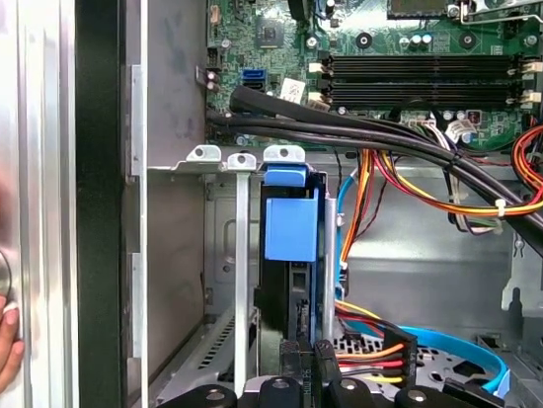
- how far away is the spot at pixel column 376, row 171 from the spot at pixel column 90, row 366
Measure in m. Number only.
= 0.236
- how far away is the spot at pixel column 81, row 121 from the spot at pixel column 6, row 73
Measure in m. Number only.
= 0.263
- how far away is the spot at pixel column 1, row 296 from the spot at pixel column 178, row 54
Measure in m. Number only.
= 0.268
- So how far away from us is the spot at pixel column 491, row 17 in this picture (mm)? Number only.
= 273
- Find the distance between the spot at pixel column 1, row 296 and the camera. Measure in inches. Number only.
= 13.7
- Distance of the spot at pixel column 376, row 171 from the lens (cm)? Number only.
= 31.0
